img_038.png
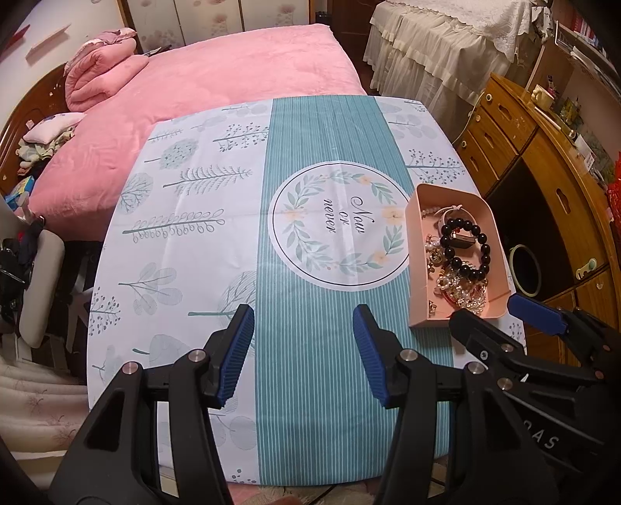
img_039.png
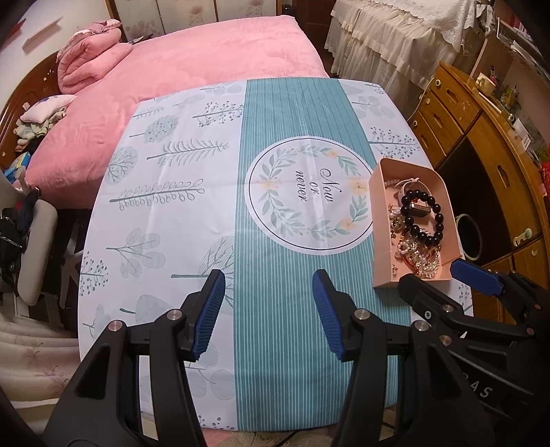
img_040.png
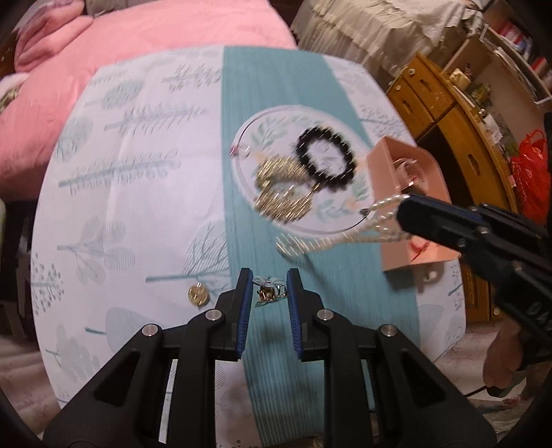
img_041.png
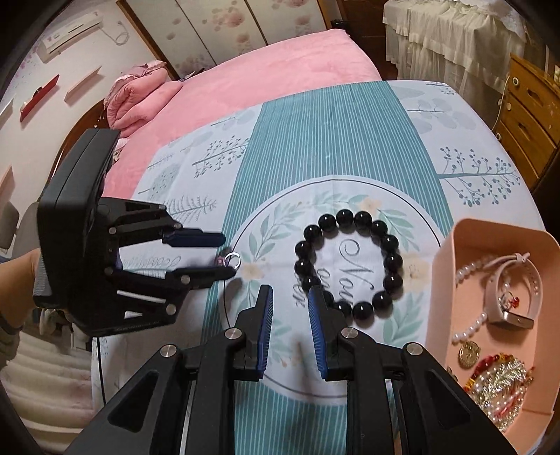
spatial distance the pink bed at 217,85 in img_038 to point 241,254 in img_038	880 millimetres
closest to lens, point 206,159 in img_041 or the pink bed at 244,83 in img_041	point 206,159 in img_041
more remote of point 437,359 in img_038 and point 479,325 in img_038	point 437,359 in img_038
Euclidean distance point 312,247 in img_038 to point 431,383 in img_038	243 millimetres
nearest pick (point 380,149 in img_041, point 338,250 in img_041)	point 338,250 in img_041
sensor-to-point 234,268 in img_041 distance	187 millimetres
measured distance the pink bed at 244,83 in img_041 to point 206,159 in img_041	785 millimetres
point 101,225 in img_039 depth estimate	288 millimetres
